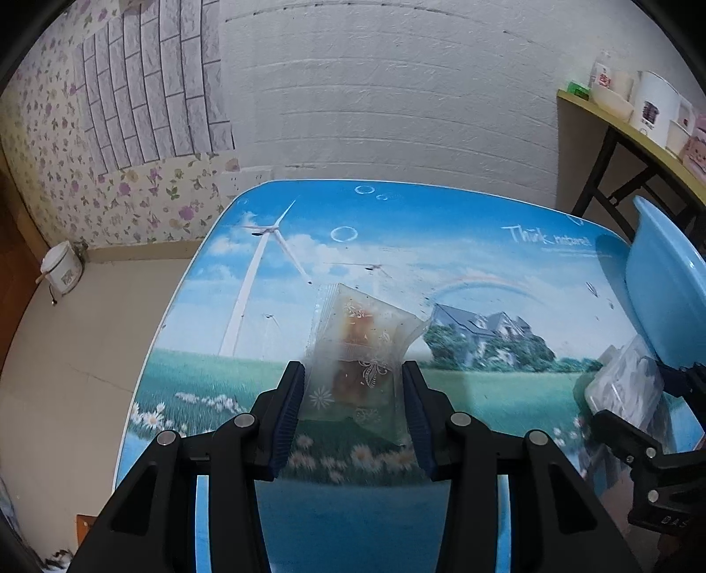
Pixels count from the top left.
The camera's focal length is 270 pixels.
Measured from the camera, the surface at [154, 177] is 0.689 m away.
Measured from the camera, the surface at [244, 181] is 0.739 m away.
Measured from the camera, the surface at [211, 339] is 0.149 m away.
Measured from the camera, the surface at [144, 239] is 0.915 m away.
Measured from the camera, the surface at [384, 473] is 0.105 m away.
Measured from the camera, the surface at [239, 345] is 0.148 m away.
